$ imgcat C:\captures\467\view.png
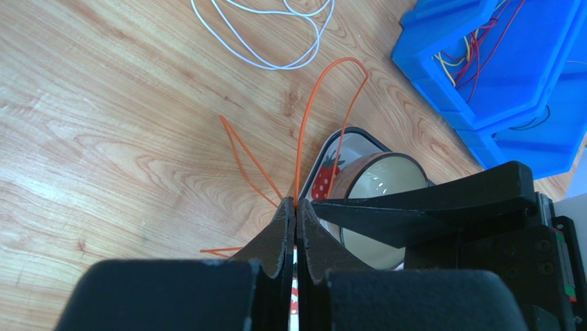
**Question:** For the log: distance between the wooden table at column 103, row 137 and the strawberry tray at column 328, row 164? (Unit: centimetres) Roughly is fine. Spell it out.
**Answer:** twenty-one centimetres

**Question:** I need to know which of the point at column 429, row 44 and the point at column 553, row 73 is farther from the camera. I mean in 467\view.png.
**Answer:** the point at column 553, row 73

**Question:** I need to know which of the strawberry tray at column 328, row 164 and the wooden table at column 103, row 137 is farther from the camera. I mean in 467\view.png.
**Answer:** the strawberry tray

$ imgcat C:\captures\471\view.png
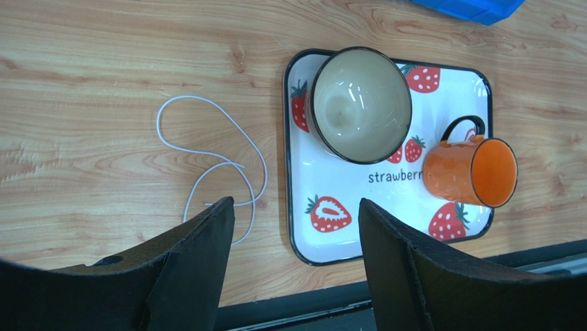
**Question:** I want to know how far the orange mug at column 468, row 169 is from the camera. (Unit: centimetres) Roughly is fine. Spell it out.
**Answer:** thirty-six centimetres

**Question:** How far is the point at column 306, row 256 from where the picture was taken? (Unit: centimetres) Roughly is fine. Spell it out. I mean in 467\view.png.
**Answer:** eight centimetres

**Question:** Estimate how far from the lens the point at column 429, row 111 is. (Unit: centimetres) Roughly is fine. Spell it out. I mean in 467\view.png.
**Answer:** forty-two centimetres

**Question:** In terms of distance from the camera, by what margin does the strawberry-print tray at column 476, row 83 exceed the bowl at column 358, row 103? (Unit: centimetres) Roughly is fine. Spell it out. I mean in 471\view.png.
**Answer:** nine centimetres

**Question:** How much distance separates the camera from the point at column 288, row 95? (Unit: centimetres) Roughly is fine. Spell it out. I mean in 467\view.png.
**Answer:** thirty centimetres

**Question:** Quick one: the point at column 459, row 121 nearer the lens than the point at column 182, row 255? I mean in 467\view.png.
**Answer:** nope

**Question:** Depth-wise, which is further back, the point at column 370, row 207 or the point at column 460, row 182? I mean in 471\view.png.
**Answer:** the point at column 460, row 182

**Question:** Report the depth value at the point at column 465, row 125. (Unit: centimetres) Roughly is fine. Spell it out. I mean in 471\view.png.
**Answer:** forty-seven centimetres

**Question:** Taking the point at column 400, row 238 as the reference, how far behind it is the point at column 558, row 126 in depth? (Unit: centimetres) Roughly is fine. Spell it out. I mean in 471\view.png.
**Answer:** forty-eight centimetres

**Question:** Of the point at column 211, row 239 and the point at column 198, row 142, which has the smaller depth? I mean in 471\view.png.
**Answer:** the point at column 211, row 239

